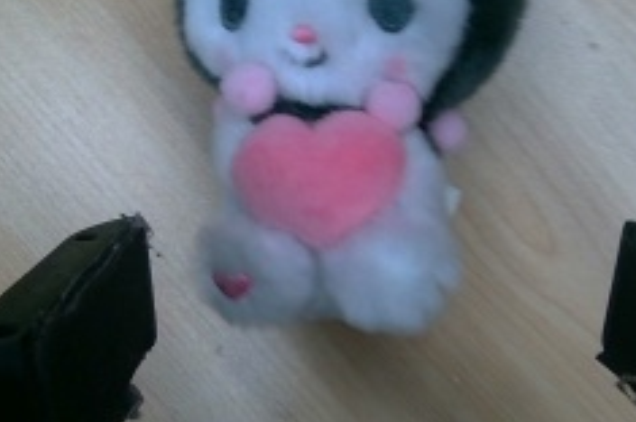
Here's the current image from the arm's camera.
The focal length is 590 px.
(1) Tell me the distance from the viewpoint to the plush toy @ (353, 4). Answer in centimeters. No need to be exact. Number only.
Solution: 11
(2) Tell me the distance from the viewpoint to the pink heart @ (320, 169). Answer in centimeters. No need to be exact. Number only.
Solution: 10
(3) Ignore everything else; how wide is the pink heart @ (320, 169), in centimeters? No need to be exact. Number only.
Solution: 3
